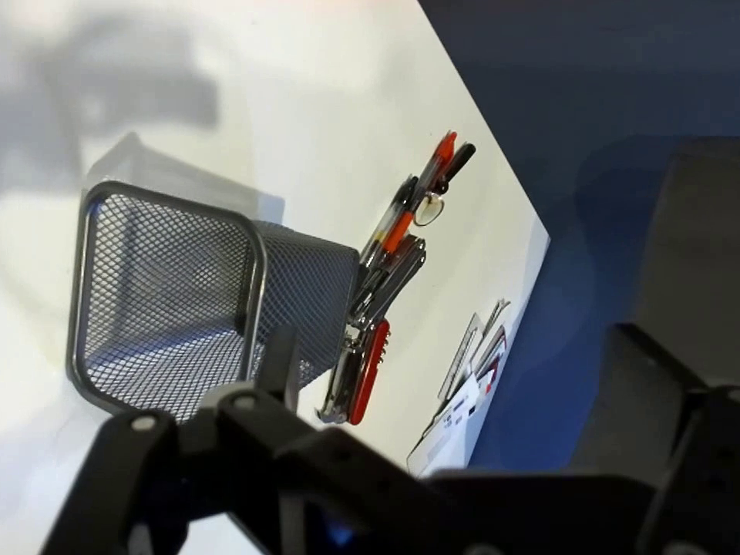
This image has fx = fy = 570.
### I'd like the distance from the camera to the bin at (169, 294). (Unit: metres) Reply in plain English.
Relative to the camera, the bin at (169, 294) sits at a depth of 0.290 m.

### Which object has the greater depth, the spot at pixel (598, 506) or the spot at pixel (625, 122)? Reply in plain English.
Of the two, the spot at pixel (598, 506) and the spot at pixel (625, 122), the farther is the spot at pixel (625, 122).

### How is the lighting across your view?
The white surface is brightly lit with soft shadows on it, while the area beyond its edge is much darker.

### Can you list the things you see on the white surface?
I see a mesh holder, some pens, a red-handled folding tool, other dark and metallic items beside it, and a pile of papers or cards.

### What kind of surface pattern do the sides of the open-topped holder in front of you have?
Its sides are a dark wire mesh with a fine diamond-like grid.

